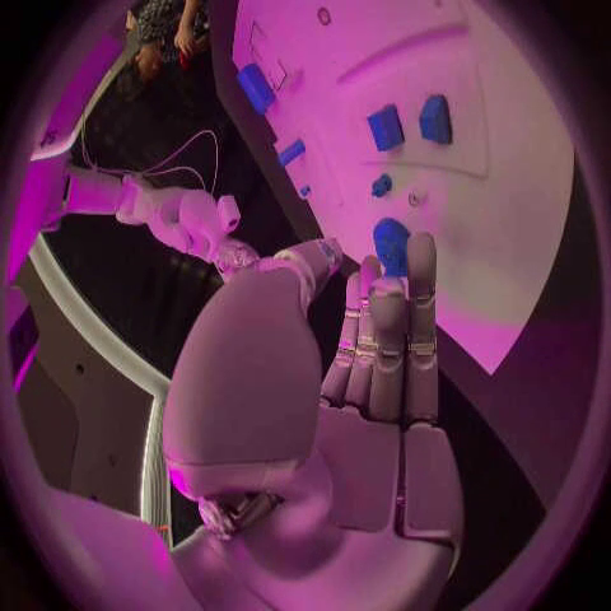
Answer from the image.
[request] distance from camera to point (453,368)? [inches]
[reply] 8.3 in or so.
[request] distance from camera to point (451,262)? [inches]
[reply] 4.8 in or so.
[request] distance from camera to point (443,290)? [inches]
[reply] 5.9 in or so.
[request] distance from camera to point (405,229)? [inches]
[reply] 6.0 in or so.
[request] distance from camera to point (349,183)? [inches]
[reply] 7.4 in or so.
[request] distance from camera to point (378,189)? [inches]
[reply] 5.4 in or so.
